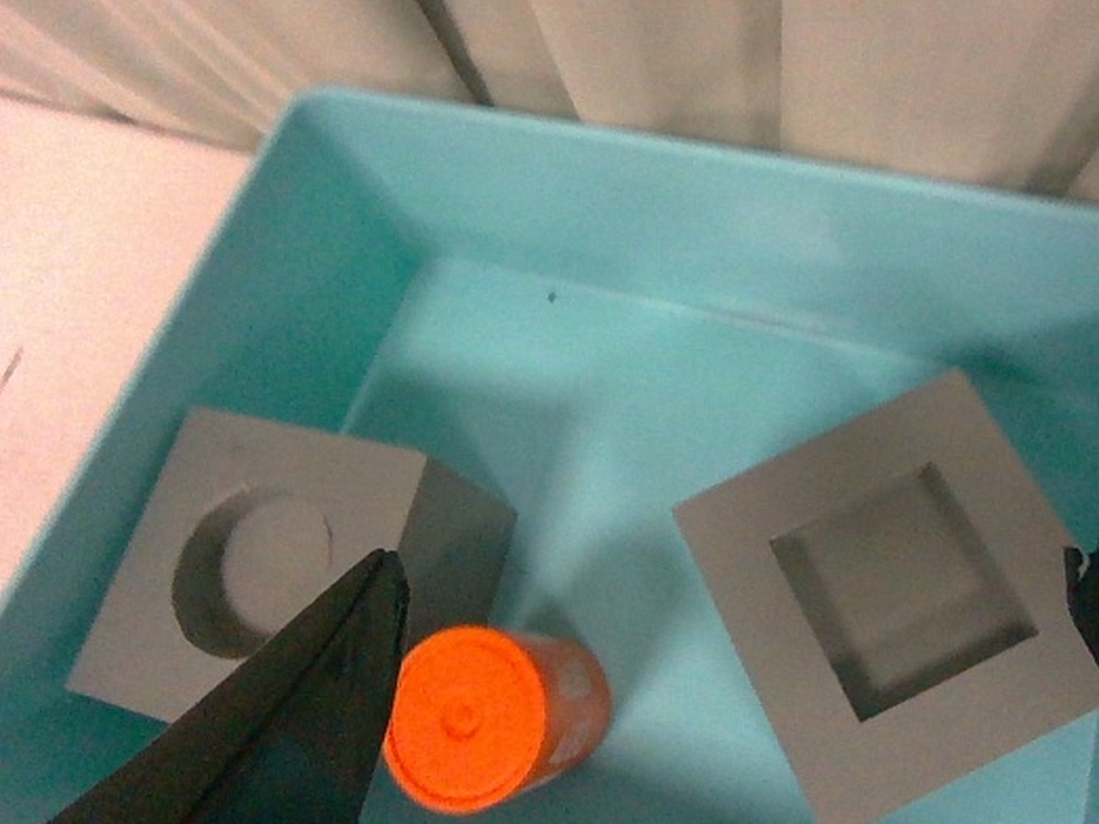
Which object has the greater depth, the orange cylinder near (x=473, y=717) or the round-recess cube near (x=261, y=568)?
the round-recess cube
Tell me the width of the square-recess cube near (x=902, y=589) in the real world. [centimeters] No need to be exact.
9 cm
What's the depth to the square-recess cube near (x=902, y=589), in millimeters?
219 mm
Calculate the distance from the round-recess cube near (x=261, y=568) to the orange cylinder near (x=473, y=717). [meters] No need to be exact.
0.09 m
